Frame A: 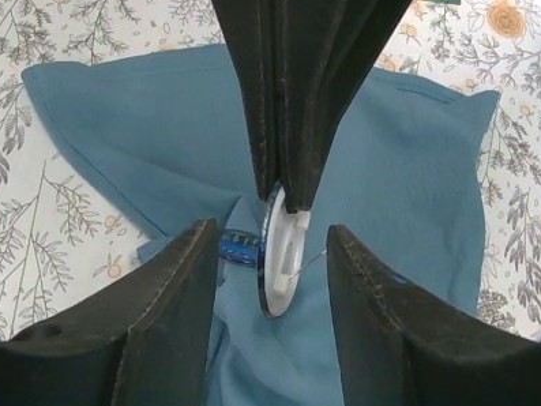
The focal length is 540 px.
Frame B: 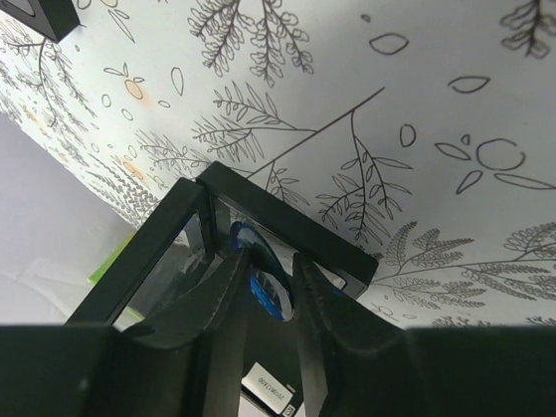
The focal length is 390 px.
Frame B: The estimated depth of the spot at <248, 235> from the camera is 15 cm.
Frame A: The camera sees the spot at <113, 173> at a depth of 36 cm.
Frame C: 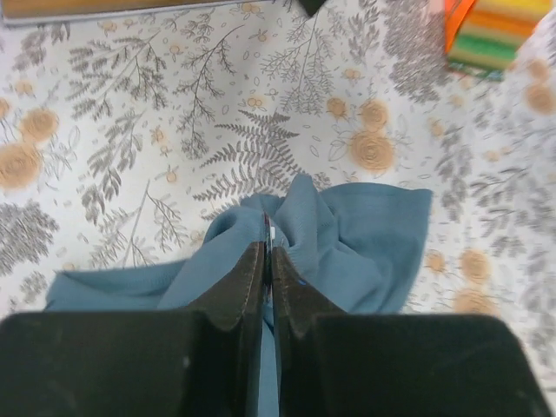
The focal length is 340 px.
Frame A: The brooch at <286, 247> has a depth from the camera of 16 cm.
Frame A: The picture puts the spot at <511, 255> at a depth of 42 cm.
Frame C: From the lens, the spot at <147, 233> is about 28 cm away.
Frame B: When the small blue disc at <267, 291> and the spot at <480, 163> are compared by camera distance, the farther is the small blue disc at <267, 291>.
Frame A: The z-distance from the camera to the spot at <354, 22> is 13 cm.
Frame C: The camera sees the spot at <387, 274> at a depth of 27 cm.
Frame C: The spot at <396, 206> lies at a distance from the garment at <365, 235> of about 4 cm.
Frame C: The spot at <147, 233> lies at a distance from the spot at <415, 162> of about 26 cm.
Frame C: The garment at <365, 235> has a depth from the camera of 28 cm.
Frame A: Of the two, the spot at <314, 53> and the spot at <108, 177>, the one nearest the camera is the spot at <314, 53>.
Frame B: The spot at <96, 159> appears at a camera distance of 23 cm.
